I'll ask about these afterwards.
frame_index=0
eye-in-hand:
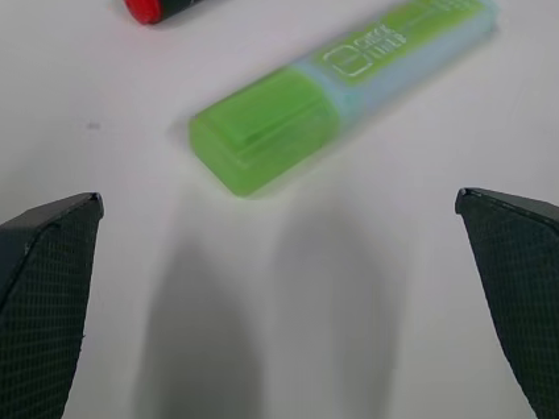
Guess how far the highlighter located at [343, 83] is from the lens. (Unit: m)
I'd estimate 0.149 metres.
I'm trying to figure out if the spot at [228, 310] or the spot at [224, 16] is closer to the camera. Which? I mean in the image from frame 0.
Pretty sure it's the spot at [228, 310].
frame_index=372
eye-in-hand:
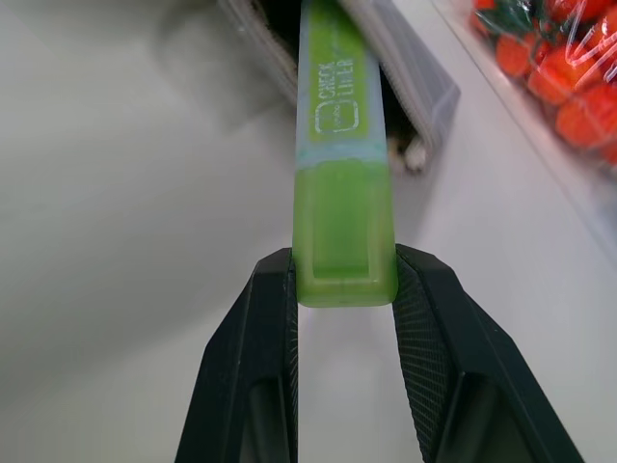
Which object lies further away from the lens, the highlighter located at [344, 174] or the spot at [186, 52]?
Looks like the spot at [186, 52].
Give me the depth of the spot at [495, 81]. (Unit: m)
Estimated at 0.260 metres.
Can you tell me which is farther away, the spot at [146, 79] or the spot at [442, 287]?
Looks like the spot at [146, 79].
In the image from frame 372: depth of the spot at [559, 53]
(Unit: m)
Roughly 0.242 metres.
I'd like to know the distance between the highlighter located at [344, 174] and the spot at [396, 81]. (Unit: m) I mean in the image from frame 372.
It's about 0.047 metres.
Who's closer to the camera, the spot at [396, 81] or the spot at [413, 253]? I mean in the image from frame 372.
The spot at [413, 253].
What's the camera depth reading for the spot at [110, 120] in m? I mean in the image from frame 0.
It's about 0.144 metres away.
